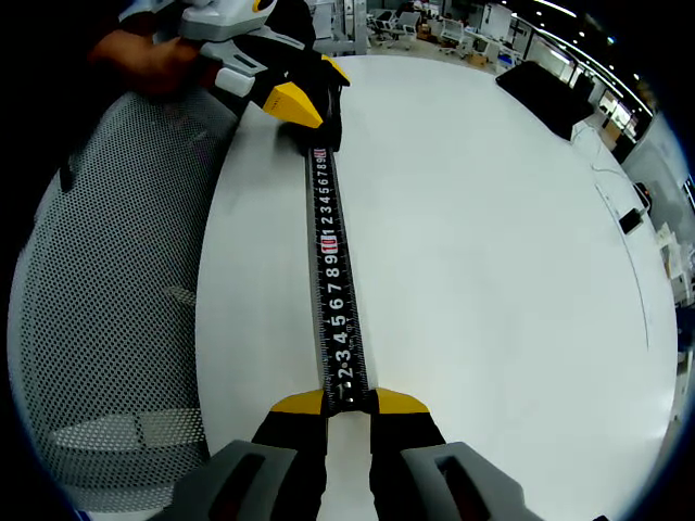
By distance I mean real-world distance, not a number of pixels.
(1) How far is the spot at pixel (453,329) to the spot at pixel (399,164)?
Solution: 14.7 centimeters.
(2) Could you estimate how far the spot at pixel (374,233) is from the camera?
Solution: 16.2 centimeters.
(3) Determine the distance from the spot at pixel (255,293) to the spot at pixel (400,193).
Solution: 13.4 centimeters.
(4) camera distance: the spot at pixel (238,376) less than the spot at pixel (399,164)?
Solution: Yes.
